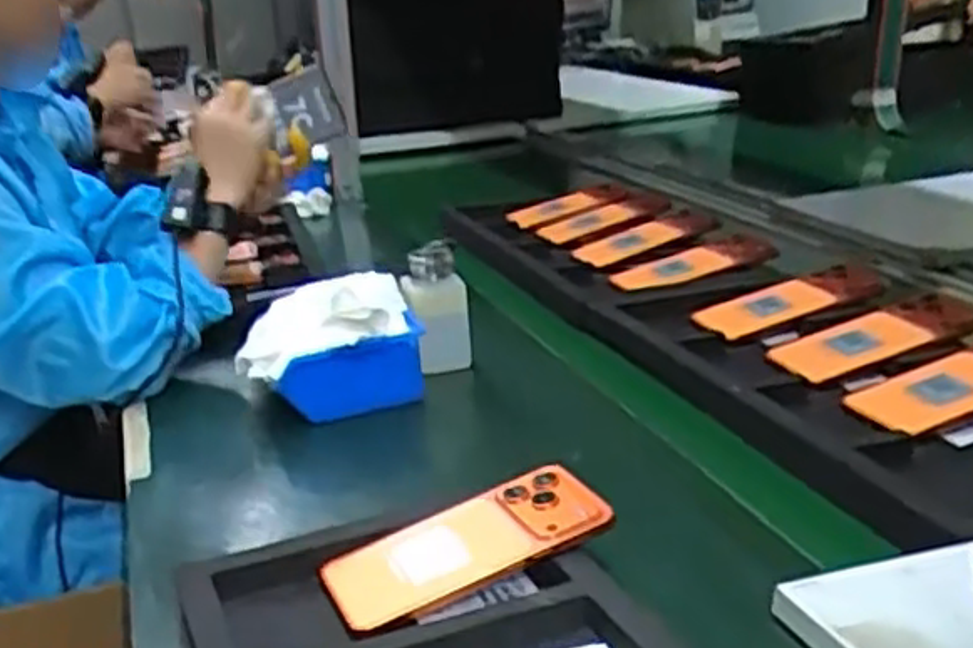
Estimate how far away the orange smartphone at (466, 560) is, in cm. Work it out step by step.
Edge pixels: (334, 607), (594, 491)
Actual size across the view ≈ 16.6 cm
Size in pixels = sqrt((594 - 334)^2 + (607 - 491)^2) = 285 px
Focal length ≈ 1040 px
Depth = focal length * actual size / size in pixels = 1040 * 16.6 / 285 = 60.6 cm
